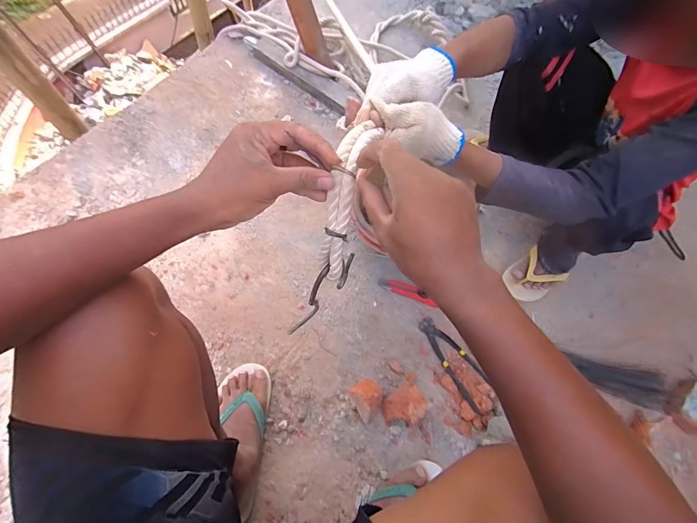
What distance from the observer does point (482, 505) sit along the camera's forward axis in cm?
33.4

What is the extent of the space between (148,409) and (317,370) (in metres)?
0.449

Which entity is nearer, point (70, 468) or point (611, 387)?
point (70, 468)

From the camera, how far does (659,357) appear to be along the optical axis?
2.500 ft

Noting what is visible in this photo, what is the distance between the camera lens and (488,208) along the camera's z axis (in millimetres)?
917

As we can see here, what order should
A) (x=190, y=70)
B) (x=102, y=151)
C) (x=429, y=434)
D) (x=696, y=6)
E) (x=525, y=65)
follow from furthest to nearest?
(x=190, y=70)
(x=102, y=151)
(x=429, y=434)
(x=525, y=65)
(x=696, y=6)

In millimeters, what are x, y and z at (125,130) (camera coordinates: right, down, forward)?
(-591, -347, 951)

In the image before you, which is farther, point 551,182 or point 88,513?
point 551,182

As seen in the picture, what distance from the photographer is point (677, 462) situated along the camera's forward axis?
0.737 metres

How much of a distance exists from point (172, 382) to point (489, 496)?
327 mm

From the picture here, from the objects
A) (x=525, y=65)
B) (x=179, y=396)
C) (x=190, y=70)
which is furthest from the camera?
(x=190, y=70)

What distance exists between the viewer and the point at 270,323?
80.2 cm

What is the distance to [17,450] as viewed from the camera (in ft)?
1.058

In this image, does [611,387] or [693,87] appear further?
[611,387]

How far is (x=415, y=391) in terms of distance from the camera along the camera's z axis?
0.716 meters

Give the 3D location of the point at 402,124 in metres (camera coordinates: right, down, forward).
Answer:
(0.062, -0.156, 0.408)

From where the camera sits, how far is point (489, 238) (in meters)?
0.887

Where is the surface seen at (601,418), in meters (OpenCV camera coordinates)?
(0.191, 0.119, 0.271)

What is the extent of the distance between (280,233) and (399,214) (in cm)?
63.1

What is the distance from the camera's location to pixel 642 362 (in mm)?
755

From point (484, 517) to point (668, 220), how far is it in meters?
0.691

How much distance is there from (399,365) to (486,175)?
42.6cm

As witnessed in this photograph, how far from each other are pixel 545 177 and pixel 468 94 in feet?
2.182
